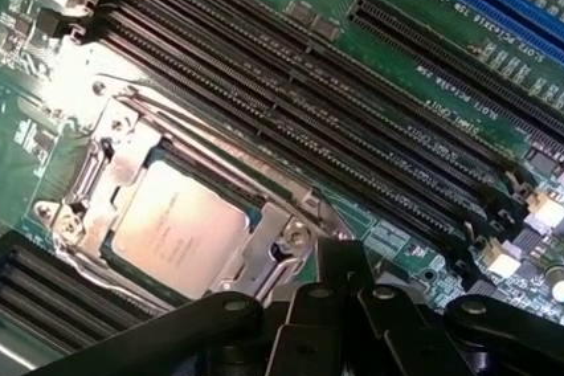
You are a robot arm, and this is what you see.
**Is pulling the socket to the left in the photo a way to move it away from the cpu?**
No

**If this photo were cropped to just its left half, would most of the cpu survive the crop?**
Yes

